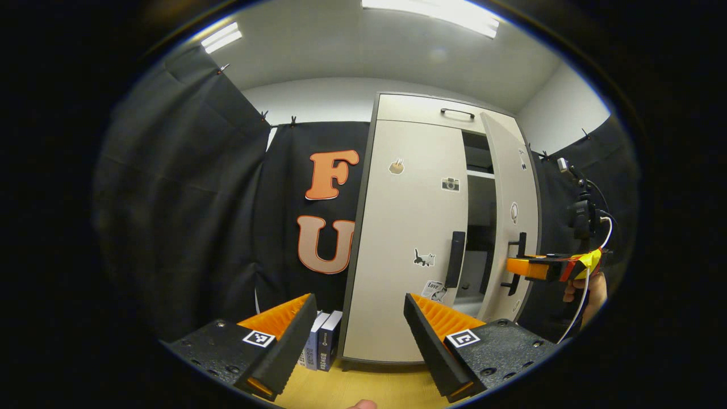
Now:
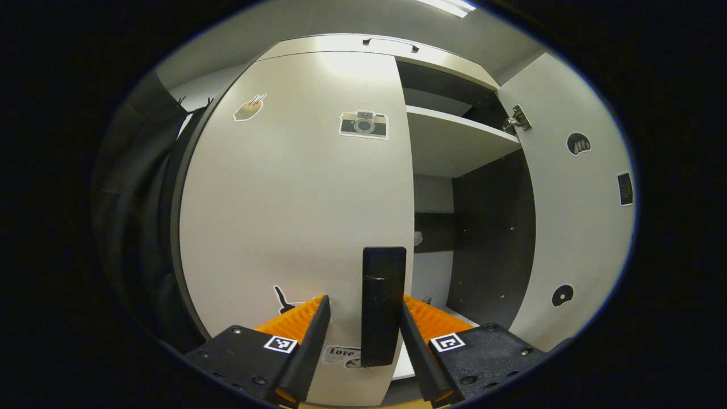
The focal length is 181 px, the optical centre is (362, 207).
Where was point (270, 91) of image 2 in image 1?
[404, 155]
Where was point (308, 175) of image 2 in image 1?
[431, 205]
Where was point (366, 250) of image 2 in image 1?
[453, 231]
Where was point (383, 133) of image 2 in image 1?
[457, 189]
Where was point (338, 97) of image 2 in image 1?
[439, 168]
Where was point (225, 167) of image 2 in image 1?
[393, 197]
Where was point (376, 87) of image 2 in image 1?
[454, 157]
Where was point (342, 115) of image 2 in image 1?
[442, 179]
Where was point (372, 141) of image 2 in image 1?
[453, 194]
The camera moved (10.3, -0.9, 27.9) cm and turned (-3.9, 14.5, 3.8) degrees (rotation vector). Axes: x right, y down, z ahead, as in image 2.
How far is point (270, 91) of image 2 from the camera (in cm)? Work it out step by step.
In image 1: (404, 155)
Lens distortion: too large to triangulate
Depth ≈ 16.4 cm
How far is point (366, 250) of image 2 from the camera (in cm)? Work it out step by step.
In image 1: (453, 231)
Lens distortion: too large to triangulate
Depth ≈ 11.9 cm
